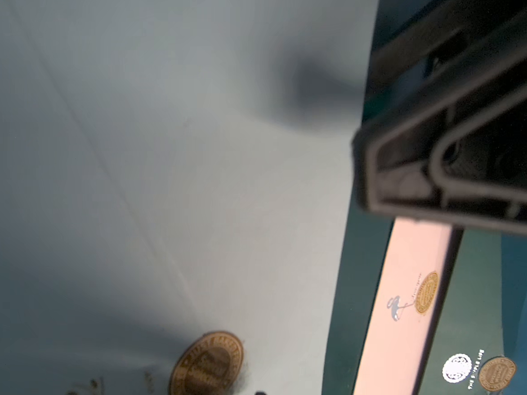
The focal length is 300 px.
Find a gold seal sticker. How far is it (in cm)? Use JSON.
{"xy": [427, 290], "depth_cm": 17.4}
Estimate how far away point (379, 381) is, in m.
0.165
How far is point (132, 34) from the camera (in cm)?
5.0
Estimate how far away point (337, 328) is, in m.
0.122
